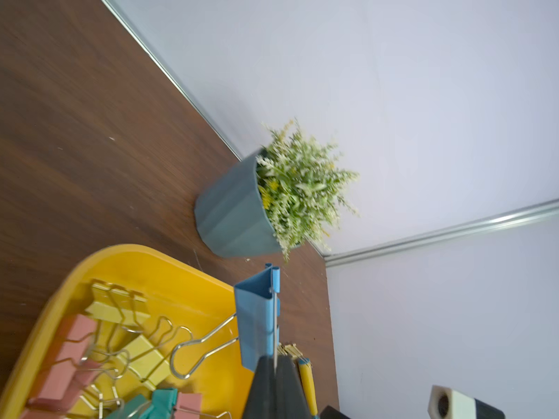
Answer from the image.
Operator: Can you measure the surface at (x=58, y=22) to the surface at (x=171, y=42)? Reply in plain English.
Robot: The distance of the surface at (x=58, y=22) from the surface at (x=171, y=42) is about 0.146 m.
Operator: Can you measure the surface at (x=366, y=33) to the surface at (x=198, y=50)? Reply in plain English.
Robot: The distance of the surface at (x=366, y=33) from the surface at (x=198, y=50) is about 0.255 m.
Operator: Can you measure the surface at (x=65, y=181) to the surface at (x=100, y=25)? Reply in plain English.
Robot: The distance of the surface at (x=65, y=181) from the surface at (x=100, y=25) is about 0.209 m.
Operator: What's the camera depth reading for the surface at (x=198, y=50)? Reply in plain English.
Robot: The distance from the camera to the surface at (x=198, y=50) is 0.383 m.
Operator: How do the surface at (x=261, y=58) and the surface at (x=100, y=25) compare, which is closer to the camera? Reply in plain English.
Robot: Depth-wise, of the surface at (x=261, y=58) and the surface at (x=100, y=25), the nearer is the surface at (x=100, y=25).
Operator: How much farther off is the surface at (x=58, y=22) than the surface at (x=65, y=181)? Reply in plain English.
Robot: The front-to-back separation from the surface at (x=65, y=181) back to the surface at (x=58, y=22) is 0.043 m.
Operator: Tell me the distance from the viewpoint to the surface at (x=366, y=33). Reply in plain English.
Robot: The depth of the surface at (x=366, y=33) is 0.368 m.
